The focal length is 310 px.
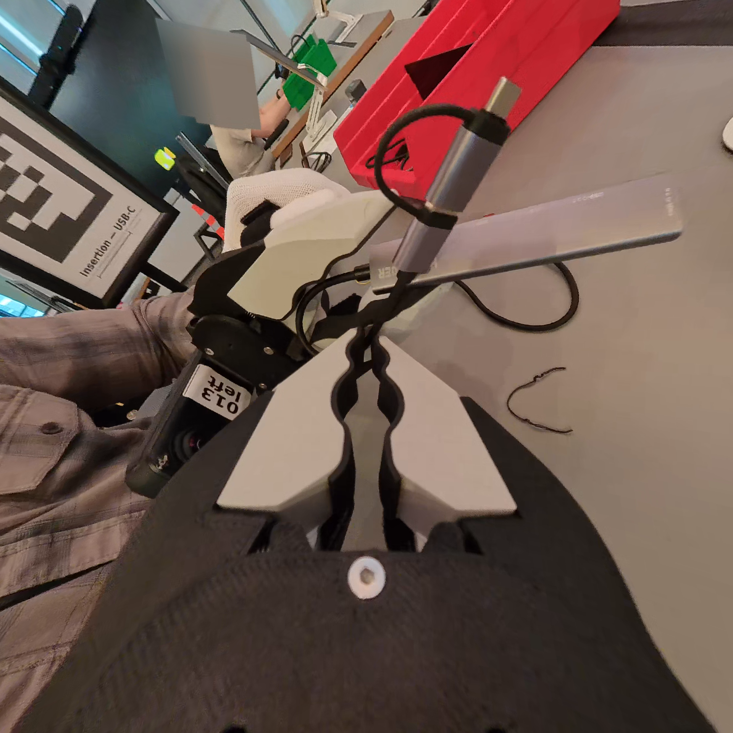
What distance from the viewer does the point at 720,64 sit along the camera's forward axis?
235mm

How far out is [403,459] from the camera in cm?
7.4

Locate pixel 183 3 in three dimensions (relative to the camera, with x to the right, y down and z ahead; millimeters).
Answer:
(-1934, -3846, 3256)

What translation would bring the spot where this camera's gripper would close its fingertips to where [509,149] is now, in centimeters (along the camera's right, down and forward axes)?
(16.2, -23.1, 19.6)

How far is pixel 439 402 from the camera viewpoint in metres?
0.09

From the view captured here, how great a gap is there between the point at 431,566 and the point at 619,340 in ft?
0.69

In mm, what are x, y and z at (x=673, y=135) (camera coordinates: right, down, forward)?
(232, -175, 233)

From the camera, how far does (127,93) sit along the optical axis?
2.63 m

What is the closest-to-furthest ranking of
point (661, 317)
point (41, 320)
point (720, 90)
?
point (661, 317) → point (720, 90) → point (41, 320)

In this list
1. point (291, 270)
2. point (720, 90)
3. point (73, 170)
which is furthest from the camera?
point (73, 170)

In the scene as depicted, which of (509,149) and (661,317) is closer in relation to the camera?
(661,317)

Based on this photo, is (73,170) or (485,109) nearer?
(485,109)

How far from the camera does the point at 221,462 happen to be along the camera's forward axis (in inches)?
2.87

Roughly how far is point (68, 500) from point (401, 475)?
28.6cm

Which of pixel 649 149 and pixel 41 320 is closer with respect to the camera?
pixel 649 149

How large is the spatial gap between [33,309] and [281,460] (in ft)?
22.42

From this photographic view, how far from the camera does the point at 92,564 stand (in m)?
0.21

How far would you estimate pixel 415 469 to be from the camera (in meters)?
0.07

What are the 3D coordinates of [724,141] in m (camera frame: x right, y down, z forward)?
(0.237, -0.149, 0.204)

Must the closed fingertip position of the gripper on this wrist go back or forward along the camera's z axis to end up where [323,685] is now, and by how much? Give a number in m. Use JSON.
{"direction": "back", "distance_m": 0.113}

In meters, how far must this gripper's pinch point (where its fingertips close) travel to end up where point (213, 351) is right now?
0.10

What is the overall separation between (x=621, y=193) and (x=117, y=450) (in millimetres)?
393

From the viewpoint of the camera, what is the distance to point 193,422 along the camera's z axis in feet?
0.53

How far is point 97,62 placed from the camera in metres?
2.47

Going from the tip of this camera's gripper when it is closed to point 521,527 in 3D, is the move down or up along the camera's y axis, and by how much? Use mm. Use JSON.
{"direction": "down", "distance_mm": 47}

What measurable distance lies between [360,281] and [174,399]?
11.9 centimetres

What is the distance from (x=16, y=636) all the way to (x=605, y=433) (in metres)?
0.35
